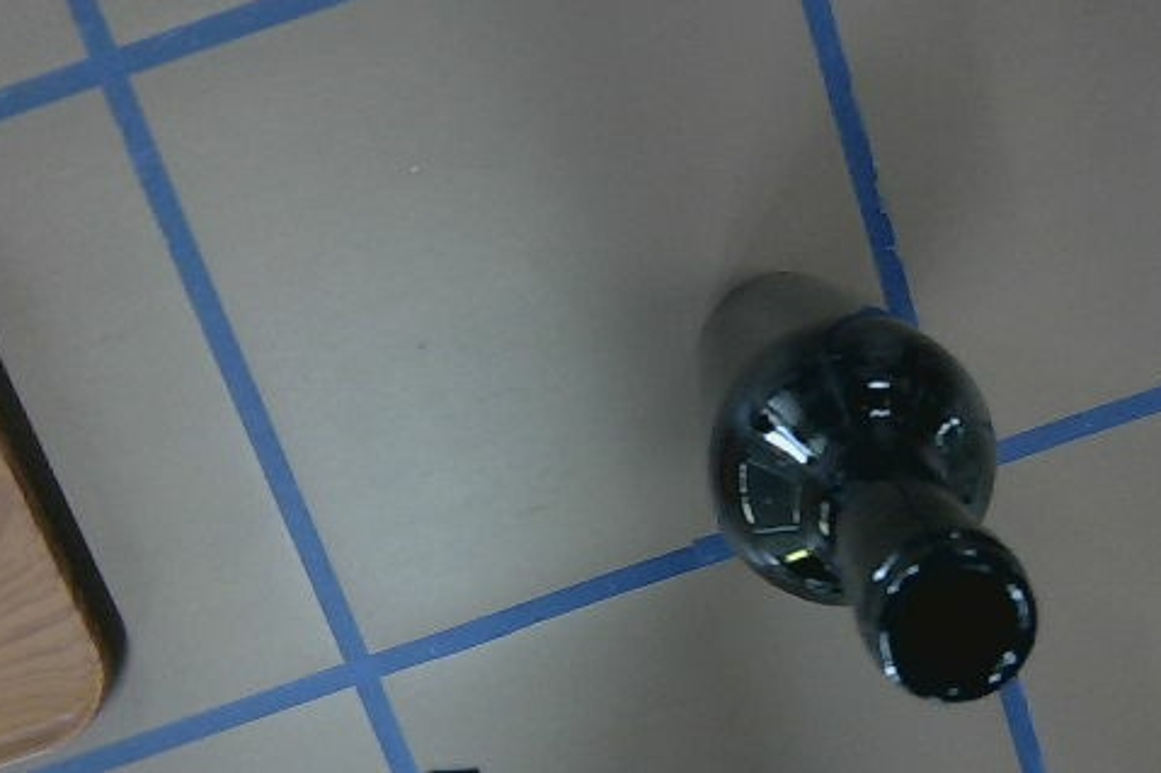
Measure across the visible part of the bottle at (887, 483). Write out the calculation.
Real span ~ 7.0 cm
Edges: (722, 523), (995, 457)
Apparent span = sqrt((995 - 722)**2 + (523 - 457)**2) = 281 px
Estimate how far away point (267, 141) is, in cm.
39.4
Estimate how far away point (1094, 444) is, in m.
0.440
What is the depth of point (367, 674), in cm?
43.8
